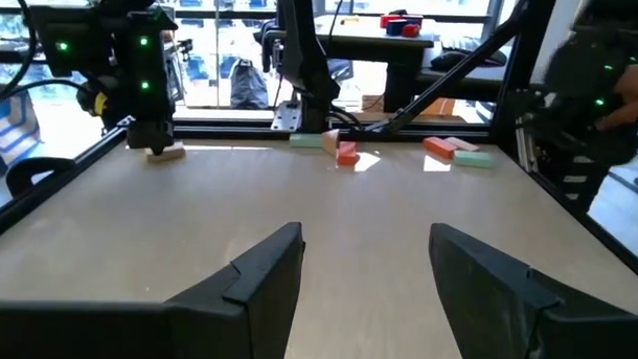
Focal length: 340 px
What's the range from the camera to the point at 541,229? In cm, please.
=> It's roughly 42.1 centimetres from the lens.
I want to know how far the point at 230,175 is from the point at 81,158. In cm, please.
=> My estimate is 24.3 centimetres.
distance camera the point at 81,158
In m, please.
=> It's roughly 0.544 metres from the lens.
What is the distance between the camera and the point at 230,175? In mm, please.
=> Maybe 534 millimetres.
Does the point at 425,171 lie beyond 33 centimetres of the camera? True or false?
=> true
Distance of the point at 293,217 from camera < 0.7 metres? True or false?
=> true
